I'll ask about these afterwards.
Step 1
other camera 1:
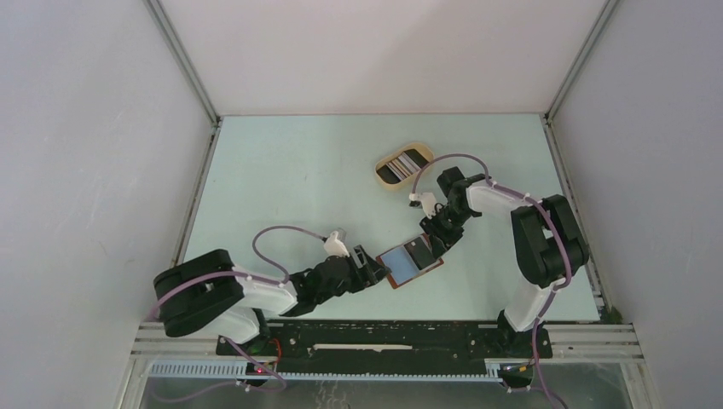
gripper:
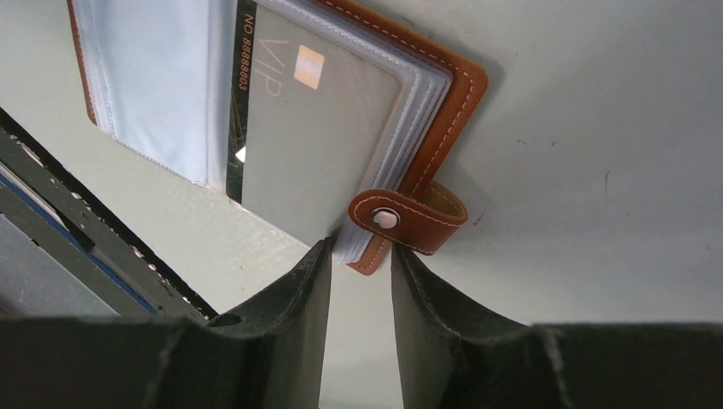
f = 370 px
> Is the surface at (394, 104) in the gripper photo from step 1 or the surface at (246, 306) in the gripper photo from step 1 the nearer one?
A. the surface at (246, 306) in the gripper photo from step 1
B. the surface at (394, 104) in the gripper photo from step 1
A
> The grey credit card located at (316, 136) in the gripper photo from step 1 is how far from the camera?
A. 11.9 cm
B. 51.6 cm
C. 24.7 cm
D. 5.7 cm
A
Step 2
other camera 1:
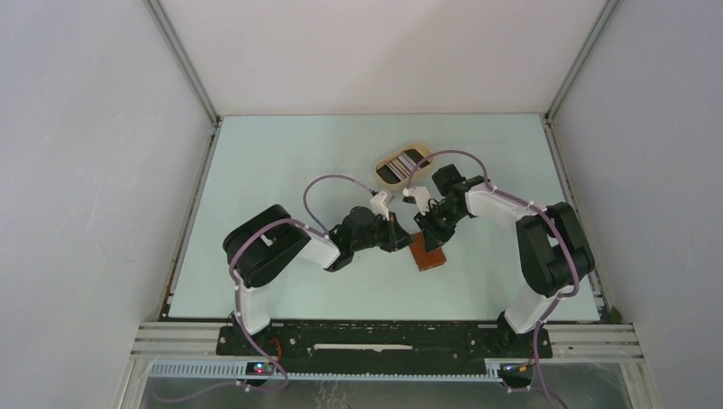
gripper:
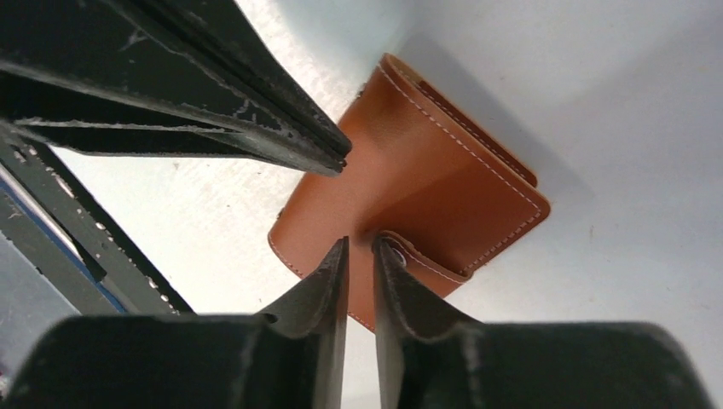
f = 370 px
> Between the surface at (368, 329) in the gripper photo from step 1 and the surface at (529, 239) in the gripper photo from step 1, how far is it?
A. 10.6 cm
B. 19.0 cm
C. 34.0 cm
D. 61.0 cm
A
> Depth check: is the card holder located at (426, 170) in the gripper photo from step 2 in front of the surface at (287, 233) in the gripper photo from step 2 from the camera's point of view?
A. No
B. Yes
B
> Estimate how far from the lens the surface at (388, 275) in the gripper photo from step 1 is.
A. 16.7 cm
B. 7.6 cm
A
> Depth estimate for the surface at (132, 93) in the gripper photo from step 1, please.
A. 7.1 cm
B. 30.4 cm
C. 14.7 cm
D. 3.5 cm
C
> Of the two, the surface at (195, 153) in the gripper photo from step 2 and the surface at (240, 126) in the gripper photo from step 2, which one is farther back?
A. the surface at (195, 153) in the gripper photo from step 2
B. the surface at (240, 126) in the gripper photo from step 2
A
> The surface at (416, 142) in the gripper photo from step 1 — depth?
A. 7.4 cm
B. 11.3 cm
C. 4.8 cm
B
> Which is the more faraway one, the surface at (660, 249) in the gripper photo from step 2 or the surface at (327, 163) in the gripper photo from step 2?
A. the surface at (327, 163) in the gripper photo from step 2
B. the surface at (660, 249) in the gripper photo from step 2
B
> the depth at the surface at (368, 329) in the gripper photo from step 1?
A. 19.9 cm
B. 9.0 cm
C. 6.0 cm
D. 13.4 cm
A
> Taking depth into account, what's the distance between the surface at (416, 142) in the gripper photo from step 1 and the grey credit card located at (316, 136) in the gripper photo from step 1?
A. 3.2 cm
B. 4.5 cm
A
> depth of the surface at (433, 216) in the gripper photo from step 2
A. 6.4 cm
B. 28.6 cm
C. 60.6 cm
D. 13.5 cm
D
